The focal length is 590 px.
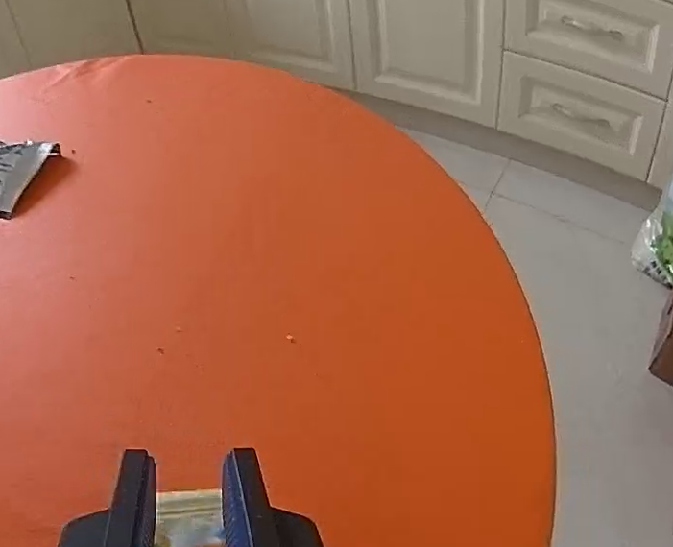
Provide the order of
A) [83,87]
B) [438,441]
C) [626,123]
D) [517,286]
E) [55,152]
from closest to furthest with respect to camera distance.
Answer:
[438,441], [517,286], [55,152], [83,87], [626,123]

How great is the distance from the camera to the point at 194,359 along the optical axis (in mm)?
214

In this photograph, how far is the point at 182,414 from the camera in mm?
198

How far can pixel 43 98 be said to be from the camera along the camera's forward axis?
381 millimetres

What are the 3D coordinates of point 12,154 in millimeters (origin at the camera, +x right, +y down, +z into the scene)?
(-183, -72, 300)

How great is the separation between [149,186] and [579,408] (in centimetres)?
97.0

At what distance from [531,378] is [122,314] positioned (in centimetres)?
16.3

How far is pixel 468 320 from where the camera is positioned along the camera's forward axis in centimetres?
22.5

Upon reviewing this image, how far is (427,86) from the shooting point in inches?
60.50

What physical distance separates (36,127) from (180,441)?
0.880ft

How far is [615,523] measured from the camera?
86.9 centimetres

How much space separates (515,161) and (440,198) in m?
1.37

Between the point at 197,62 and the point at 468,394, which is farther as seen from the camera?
the point at 197,62

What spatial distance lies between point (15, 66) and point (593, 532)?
1.86 meters

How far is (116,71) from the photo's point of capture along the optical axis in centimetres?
39.8

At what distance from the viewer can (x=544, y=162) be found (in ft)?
4.92

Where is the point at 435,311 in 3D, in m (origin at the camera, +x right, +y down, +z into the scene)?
(0.039, 0.014, 0.229)

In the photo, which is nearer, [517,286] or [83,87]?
[517,286]

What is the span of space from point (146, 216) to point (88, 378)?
3.77 inches

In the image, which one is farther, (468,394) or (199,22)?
(199,22)

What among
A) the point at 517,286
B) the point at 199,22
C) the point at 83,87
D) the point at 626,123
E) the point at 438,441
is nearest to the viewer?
the point at 438,441

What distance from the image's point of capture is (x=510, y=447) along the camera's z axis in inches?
7.36

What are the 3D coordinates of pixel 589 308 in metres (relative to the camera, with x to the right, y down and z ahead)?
(0.554, 0.064, 1.196)
